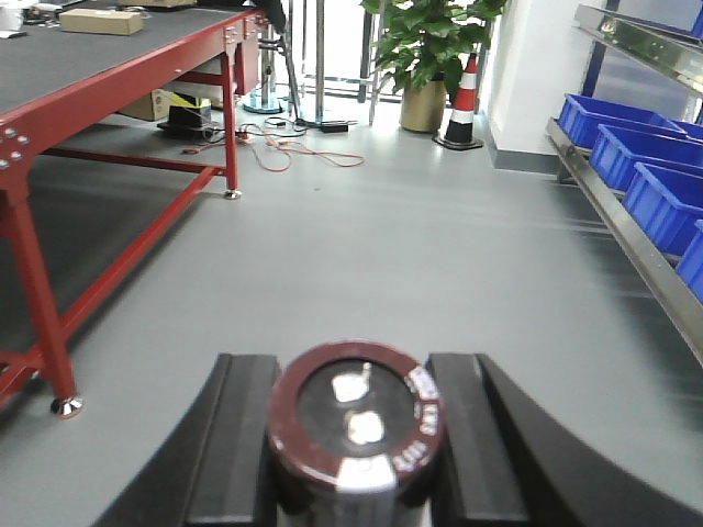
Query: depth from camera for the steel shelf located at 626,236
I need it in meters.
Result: The camera is 1.823 meters from the steel shelf located at 626,236.
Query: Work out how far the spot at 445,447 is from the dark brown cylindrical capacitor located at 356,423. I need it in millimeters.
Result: About 16 millimeters, straight-line.
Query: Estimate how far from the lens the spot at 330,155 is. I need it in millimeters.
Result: 3050 millimeters, roughly.
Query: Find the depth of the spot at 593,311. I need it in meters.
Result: Its depth is about 1.984 meters.
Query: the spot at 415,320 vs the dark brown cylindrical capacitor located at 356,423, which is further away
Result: The spot at 415,320, by depth.
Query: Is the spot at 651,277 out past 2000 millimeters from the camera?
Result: no
